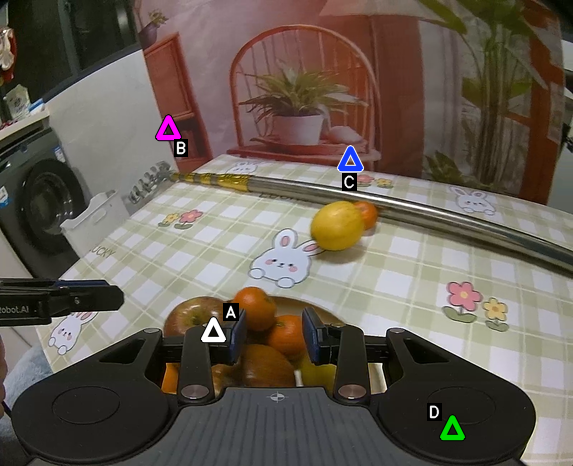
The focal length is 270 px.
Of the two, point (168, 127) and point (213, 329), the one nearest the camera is point (213, 329).
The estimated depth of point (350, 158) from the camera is sixty-seven centimetres.
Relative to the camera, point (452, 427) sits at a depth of four centimetres.
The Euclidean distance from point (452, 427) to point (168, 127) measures one hundred four centimetres.
